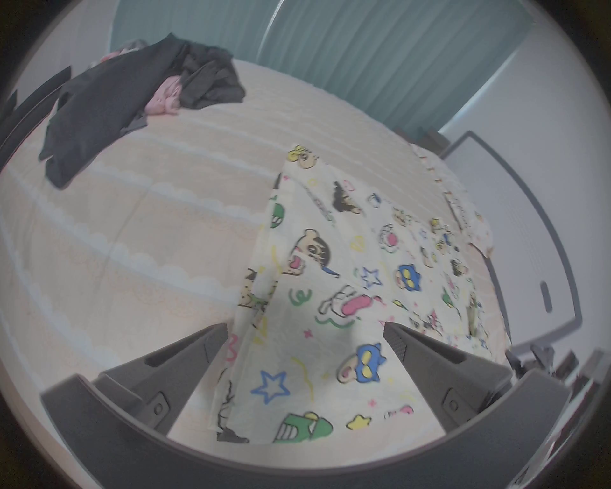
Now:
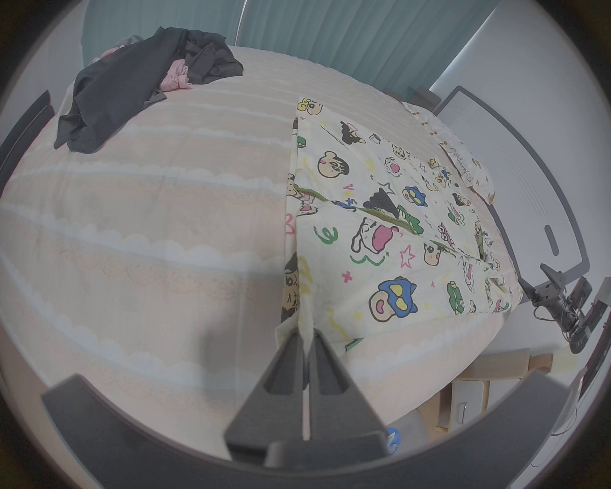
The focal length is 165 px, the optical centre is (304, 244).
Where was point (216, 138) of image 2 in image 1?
[174, 201]
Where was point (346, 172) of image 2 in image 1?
[325, 262]
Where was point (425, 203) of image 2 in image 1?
[418, 287]
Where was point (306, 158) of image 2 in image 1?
[277, 246]
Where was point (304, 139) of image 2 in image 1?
[283, 209]
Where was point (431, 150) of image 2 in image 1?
[434, 203]
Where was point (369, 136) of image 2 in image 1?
[368, 197]
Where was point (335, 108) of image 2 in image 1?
[335, 156]
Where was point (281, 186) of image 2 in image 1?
[234, 290]
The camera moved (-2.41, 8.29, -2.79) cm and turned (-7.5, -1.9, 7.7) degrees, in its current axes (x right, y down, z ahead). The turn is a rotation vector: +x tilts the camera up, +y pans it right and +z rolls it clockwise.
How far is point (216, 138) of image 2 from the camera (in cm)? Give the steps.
Match in image 1: (174, 201)
Lens distortion: too large to triangulate
Depth: about 15.8 cm
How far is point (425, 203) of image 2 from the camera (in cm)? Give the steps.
Match in image 1: (418, 287)
Lens distortion: too large to triangulate
Depth: about 23.8 cm
